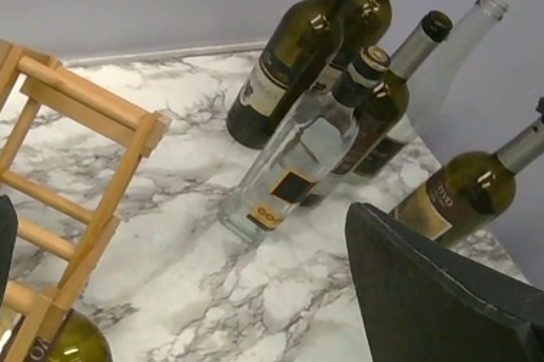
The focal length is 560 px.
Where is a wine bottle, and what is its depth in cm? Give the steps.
Location: (473, 188)
Opposite edges: (465, 154), (507, 208)
Apparent size = √((507 − 465)² + (208 − 154)²) = 68 px
Physical size ≈ 6.7 cm
Depth = focal length × physical size ÷ apparent size = 560 × 6.7 ÷ 68 = 55.2 cm
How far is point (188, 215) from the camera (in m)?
0.652
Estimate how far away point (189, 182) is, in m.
0.683
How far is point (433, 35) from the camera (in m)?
0.531
